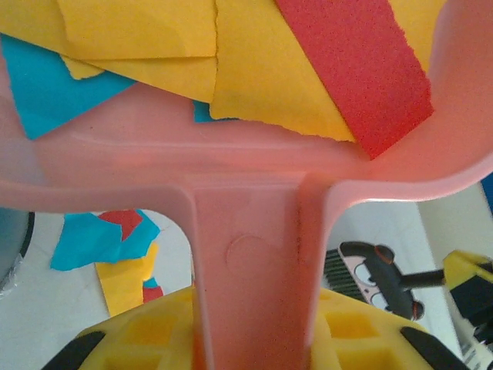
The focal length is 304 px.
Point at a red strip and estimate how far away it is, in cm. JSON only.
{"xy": [362, 69], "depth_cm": 8.2}
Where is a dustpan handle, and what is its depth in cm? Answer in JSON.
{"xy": [246, 263], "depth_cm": 6.3}
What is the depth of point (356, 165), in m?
0.080
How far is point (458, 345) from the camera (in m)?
0.740
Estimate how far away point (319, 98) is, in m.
0.083
